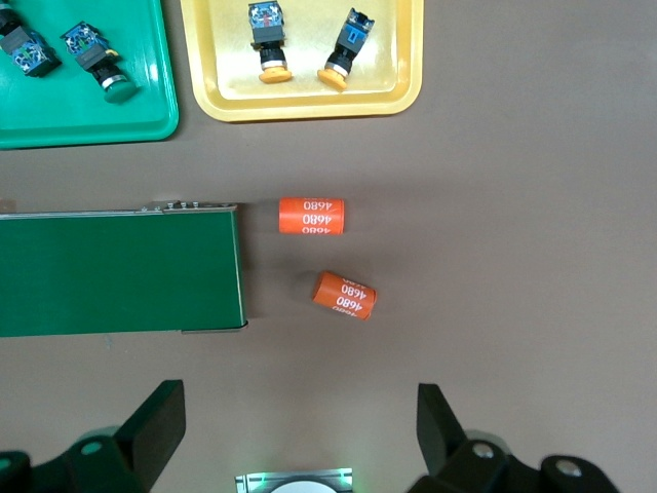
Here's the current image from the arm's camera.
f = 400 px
Prompt: Is the yellow tray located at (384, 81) higher or lower than the gripper's aim point in the wrist camera, and by what distance?
Response: Up: 22.5 cm

Prompt: In which lateral direction, left or right, does the yellow tray sit relative to the gripper?
Response: Right

Prompt: What's the approach-axis offset to the yellow tray from the fingertips?
Response: 35.0 cm

